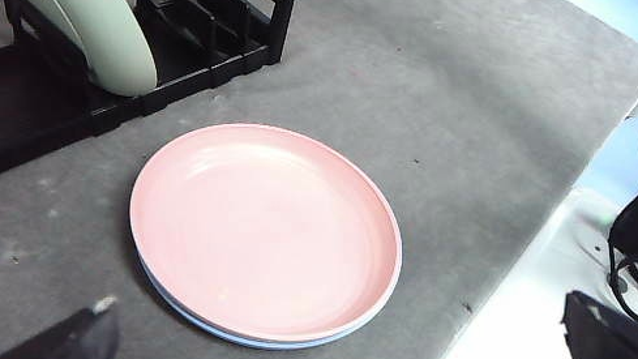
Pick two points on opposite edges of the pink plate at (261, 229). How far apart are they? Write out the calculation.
True span ~ 20.0 cm
Opposite edges: (133, 189), (397, 277)
Apparent span = sqrt((397 - 133)**2 + (277 - 189)**2) = 278 px
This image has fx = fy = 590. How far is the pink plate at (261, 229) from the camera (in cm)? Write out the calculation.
Distance = focal length * true span / apparent span = 590 * 20.0 / 278 = 42.4 cm
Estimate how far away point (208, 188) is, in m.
0.474
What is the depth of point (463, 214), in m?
0.550
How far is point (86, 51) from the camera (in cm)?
42.7
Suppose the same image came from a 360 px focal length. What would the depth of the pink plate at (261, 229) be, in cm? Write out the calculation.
Distance = focal length * true span / apparent span = 360 * 20.0 / 278 = 25.9 cm
